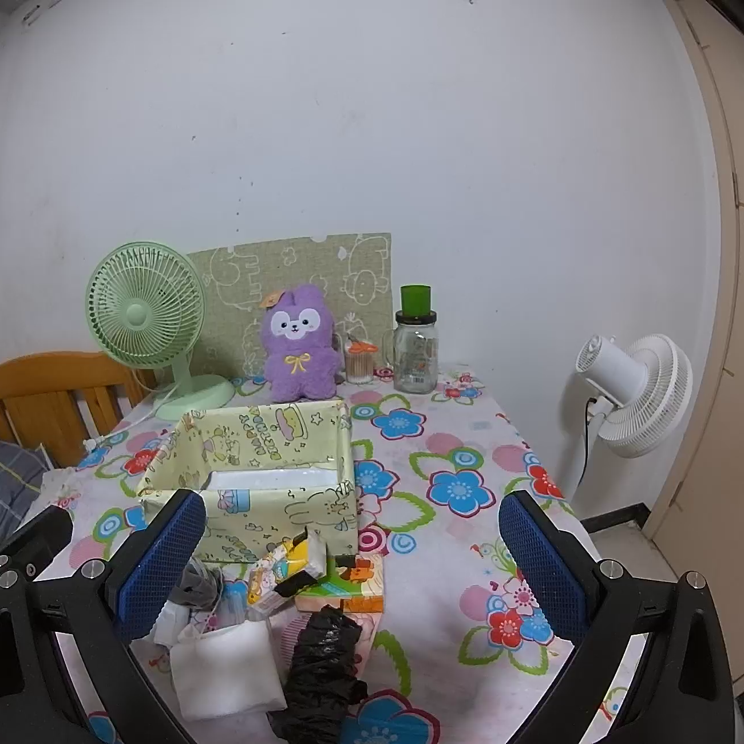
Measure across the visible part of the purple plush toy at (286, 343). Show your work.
Actual size ≈ 12.6 cm
Edge pixels: (263, 346), (331, 340)
Apparent size = √((331 - 263)² + (346 - 340)²) = 68 px
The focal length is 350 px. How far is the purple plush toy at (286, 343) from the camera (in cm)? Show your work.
Depth = focal length · actual size / apparent size = 350 · 12.6 / 68 = 64.9 cm
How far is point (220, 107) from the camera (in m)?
0.508
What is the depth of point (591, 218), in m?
0.607
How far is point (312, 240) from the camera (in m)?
0.645
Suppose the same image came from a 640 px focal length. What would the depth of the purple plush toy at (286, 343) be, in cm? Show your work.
Depth = focal length · actual size / apparent size = 640 · 12.6 / 68 = 118.6 cm
